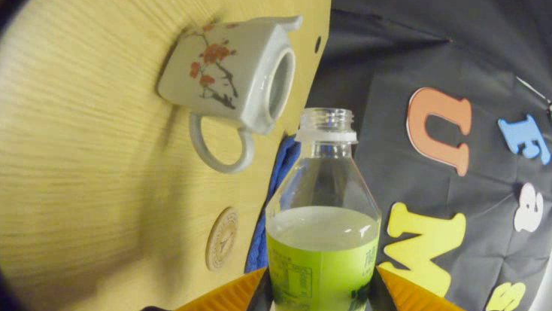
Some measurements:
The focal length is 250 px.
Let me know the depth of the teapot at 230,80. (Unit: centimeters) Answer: I'd estimate 9.9 cm.
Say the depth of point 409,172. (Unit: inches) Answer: I'd say 26.4 in.
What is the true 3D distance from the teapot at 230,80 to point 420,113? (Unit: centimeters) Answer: Looks like 81.8 cm.
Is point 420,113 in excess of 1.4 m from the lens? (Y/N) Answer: N.
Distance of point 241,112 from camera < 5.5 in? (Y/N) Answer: Y.
